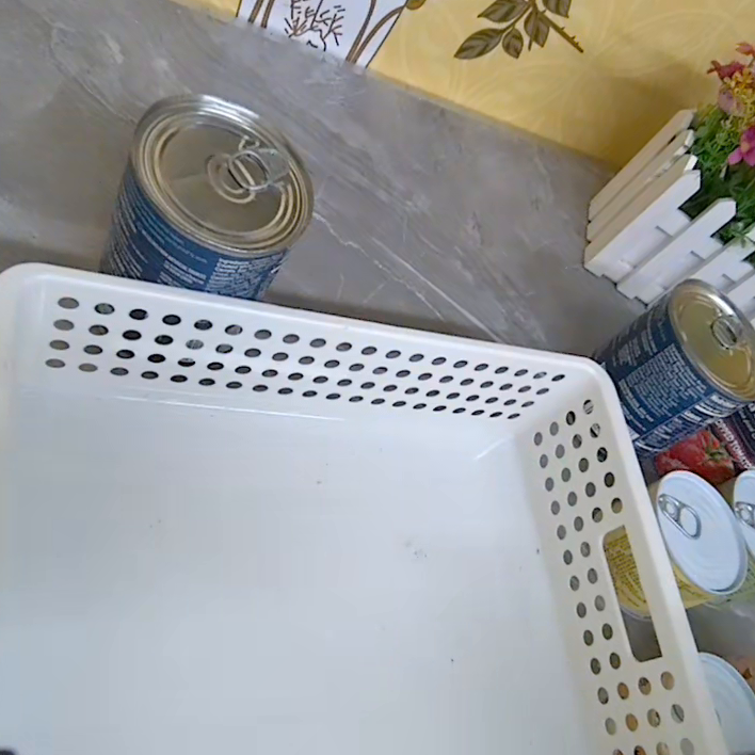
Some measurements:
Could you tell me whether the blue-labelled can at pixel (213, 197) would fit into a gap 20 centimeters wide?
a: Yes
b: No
a
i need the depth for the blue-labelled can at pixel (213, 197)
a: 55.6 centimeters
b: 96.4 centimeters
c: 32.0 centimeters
c
